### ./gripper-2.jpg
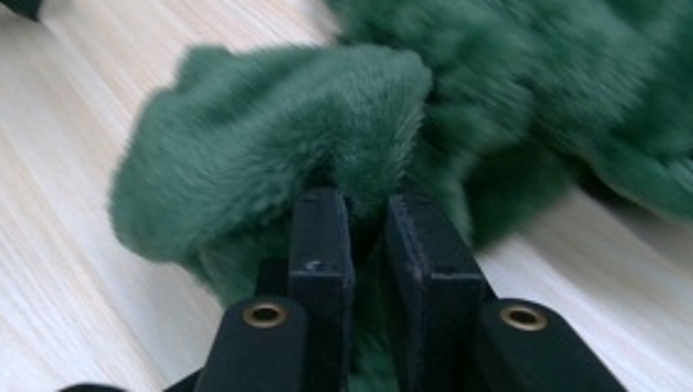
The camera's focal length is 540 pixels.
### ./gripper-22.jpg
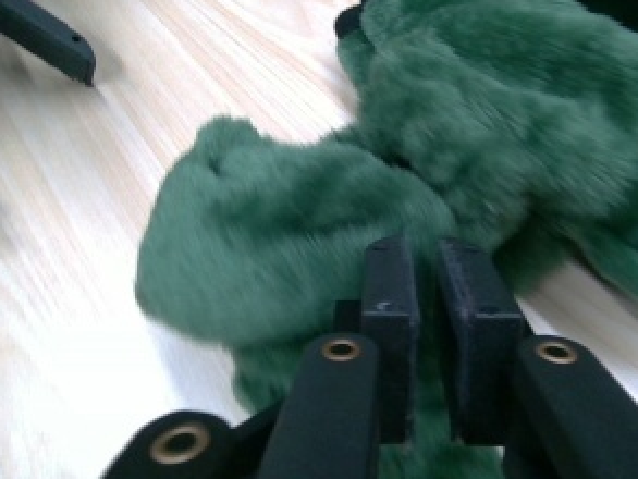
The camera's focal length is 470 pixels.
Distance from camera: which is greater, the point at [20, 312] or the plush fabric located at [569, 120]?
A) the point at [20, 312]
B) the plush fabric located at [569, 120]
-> A) the point at [20, 312]
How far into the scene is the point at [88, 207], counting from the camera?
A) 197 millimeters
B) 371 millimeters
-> A) 197 millimeters
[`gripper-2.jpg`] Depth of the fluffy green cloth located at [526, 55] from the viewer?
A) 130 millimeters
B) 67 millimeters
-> A) 130 millimeters
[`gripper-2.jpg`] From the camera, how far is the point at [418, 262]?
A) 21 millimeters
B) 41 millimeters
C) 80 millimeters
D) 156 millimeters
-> C) 80 millimeters
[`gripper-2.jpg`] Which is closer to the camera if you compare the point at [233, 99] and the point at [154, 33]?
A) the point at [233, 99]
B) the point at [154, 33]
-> A) the point at [233, 99]
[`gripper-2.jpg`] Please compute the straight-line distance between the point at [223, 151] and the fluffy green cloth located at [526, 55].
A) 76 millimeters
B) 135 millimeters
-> A) 76 millimeters
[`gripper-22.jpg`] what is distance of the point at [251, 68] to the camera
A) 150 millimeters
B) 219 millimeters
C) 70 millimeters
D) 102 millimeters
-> B) 219 millimeters
